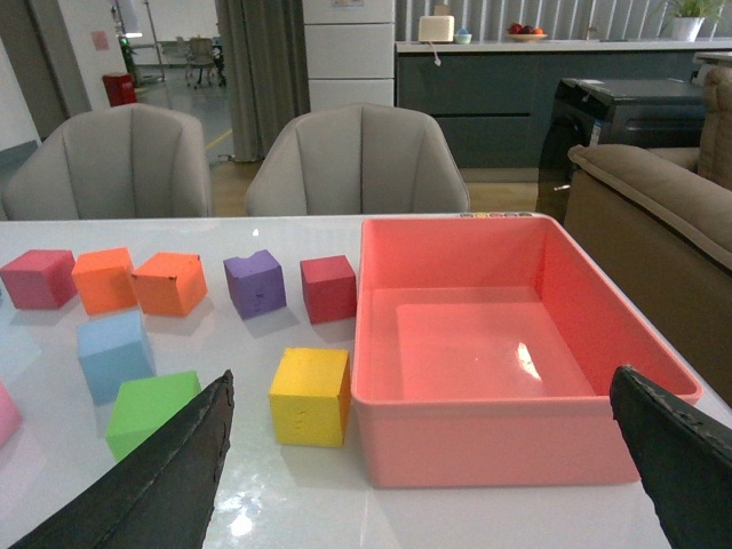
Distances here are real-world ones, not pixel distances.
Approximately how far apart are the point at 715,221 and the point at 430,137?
2.275 ft

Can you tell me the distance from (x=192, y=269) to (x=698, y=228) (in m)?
1.13

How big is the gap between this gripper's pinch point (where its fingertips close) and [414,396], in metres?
0.37

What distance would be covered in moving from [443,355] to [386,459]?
0.619 feet

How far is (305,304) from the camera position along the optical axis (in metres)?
0.58

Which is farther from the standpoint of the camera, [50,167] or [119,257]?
[50,167]

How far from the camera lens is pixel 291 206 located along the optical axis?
3.316 feet

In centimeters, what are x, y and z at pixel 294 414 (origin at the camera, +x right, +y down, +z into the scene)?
(-6.1, 11.3, 38.3)

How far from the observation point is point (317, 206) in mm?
1060

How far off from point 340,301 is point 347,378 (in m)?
0.17

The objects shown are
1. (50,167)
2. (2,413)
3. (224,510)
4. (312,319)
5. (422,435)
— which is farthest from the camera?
(50,167)

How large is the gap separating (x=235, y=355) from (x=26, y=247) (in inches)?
20.59

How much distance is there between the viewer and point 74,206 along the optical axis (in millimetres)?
1047

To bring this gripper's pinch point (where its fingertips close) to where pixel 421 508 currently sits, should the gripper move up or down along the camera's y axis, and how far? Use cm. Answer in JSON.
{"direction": "down", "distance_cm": 15.6}

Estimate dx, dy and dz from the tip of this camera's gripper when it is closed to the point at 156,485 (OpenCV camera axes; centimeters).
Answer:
(-4.0, 0.9, -3.1)

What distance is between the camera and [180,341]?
21.35 inches

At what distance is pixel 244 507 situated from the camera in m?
0.36

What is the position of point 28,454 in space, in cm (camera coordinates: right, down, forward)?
(-30.5, 15.7, 40.5)

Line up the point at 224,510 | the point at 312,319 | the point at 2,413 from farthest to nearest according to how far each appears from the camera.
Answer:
the point at 312,319 → the point at 2,413 → the point at 224,510

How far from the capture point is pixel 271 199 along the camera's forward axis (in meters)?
0.96

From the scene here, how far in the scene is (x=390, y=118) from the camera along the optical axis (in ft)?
3.37

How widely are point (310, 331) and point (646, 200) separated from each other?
116.6 centimetres

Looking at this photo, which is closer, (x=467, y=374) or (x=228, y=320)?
(x=467, y=374)

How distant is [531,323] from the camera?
1.816ft

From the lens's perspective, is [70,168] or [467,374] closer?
[467,374]

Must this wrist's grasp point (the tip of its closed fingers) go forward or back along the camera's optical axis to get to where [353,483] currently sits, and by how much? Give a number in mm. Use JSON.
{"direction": "forward", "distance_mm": 273}

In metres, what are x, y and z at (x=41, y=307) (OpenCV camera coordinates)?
(-0.434, 0.036, 0.601)
